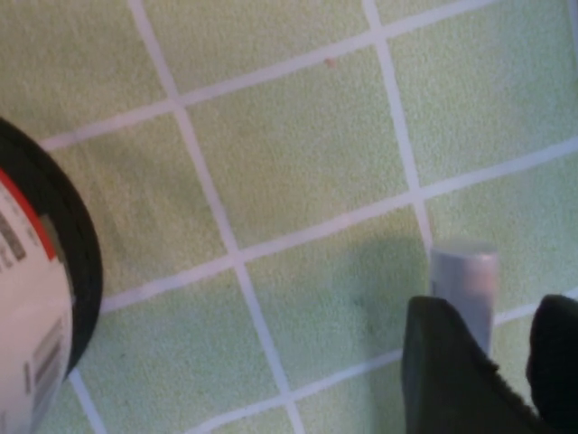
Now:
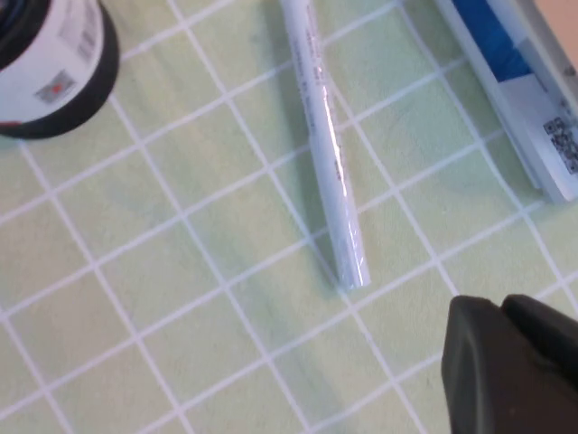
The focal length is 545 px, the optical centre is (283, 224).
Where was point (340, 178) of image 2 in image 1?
out of view
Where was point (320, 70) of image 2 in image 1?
hidden
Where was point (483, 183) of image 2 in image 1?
out of view
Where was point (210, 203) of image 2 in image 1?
out of view
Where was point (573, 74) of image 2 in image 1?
out of view
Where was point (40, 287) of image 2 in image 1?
out of view
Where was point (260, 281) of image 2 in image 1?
out of view
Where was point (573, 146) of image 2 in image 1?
out of view
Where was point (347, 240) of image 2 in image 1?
out of view
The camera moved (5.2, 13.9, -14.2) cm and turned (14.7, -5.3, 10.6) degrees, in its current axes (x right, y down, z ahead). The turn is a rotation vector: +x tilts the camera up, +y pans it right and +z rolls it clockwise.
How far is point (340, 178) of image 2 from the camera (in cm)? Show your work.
In image 1: out of view, so can't triangulate
Depth by eye ≈ 25.5 cm
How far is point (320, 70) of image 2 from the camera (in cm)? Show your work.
In image 1: hidden, so can't triangulate
Depth by eye ≈ 26.0 cm
